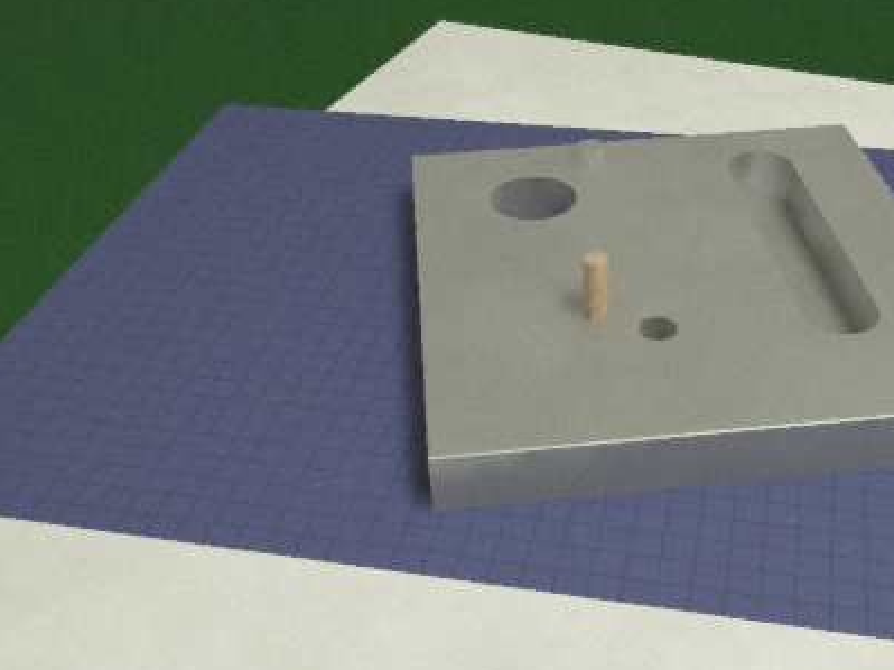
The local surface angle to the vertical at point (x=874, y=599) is 90 deg.
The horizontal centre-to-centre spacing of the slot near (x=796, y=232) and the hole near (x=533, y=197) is 5 inches.
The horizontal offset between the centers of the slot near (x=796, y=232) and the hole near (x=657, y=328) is 4 inches.
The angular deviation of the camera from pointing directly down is 55 deg.
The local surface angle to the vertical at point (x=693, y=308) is 90 deg.
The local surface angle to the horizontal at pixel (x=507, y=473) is 90 deg.
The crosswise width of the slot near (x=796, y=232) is 1 inch.
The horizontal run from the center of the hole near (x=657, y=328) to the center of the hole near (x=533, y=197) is 4 inches.
